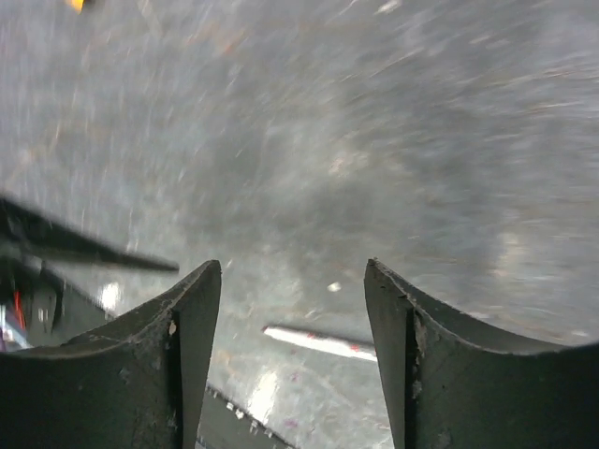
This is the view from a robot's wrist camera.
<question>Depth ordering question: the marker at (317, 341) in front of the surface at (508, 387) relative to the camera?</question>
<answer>no</answer>
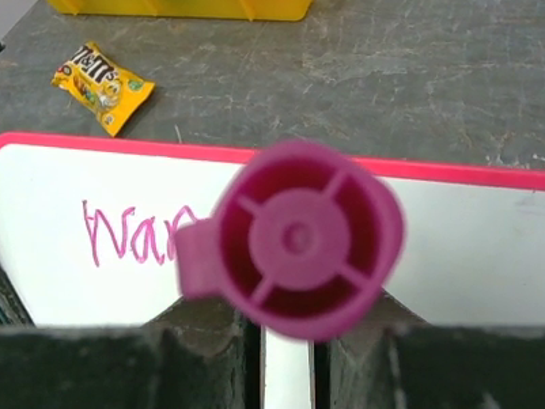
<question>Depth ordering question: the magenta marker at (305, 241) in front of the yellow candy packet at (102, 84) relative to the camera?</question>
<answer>yes</answer>
